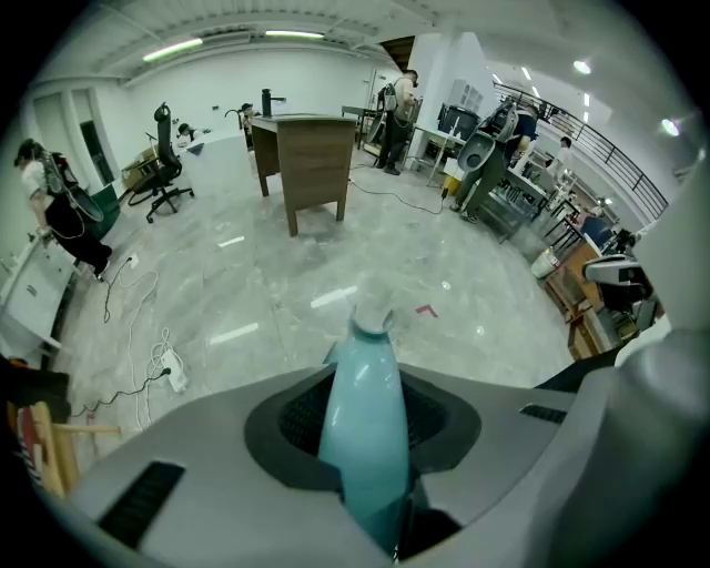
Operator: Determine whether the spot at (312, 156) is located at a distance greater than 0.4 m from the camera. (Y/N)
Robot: Y
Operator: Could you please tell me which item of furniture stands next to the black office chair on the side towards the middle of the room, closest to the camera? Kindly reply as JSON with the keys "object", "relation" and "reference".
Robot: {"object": "brown wooden desk", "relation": "next to", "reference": "black office chair"}
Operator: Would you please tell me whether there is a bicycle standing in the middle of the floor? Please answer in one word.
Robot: No
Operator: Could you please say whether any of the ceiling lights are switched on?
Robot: Yes, several of the ceiling lights are on.
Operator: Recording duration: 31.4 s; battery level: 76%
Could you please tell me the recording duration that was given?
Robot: 31.4 s
